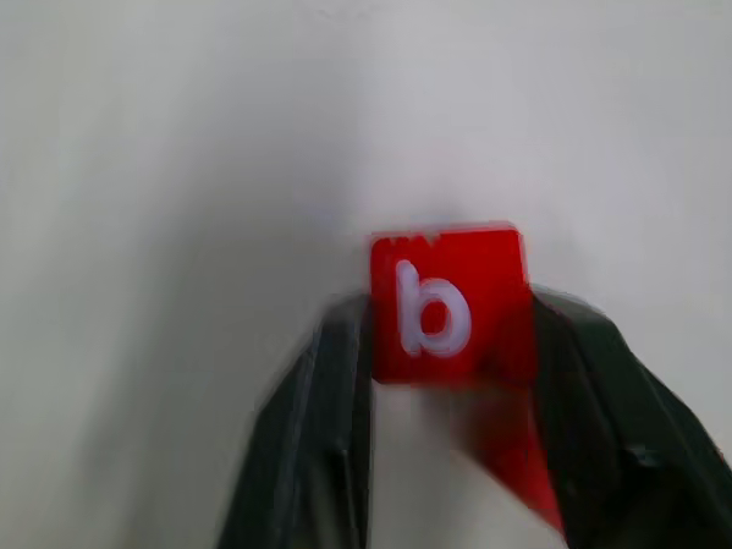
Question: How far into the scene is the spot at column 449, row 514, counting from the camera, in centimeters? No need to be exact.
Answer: Approximately 9 cm.

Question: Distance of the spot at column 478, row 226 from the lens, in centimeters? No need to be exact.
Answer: Approximately 12 cm.

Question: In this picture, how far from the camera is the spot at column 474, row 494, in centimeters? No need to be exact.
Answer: Approximately 10 cm.

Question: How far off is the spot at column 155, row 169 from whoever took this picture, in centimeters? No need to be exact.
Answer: Approximately 13 cm.

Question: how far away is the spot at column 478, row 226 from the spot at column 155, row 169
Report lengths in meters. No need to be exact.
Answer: Approximately 0.09 m.

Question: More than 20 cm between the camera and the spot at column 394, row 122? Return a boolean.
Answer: False

